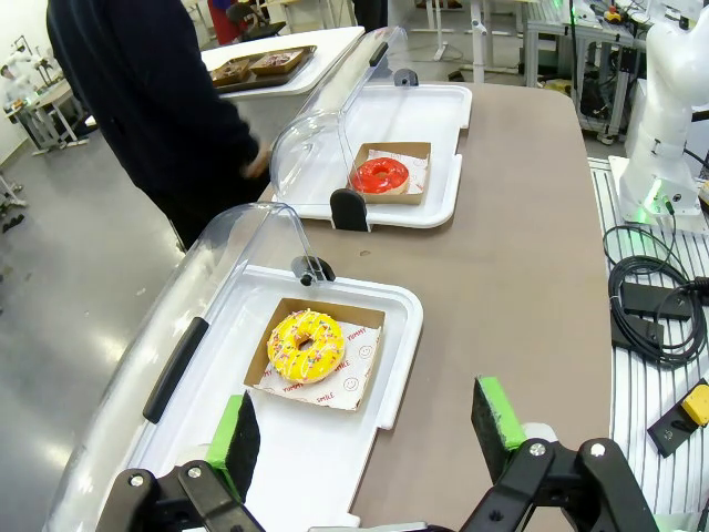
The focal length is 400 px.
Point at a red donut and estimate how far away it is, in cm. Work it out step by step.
Position in the image: (382, 176)
Opposite edges: (356, 175), (408, 175)
Apparent span = 408 - 356 = 52 px
Real span: about 8.6 cm
Distance = focal length * real span / apparent span = 400 * 8.6 / 52 = 66.2 cm
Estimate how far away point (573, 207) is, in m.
0.578
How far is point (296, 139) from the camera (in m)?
0.575
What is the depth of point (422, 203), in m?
0.616
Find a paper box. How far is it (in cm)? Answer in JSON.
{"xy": [340, 390], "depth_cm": 45.1}
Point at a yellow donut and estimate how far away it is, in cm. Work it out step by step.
Position in the image: (304, 366)
Opposite edges: (280, 373), (332, 320)
Apparent span = sqrt((332 - 280)^2 + (373 - 320)^2) = 74 px
Real span: about 8.9 cm
Distance = focal length * real span / apparent span = 400 * 8.9 / 74 = 48.1 cm
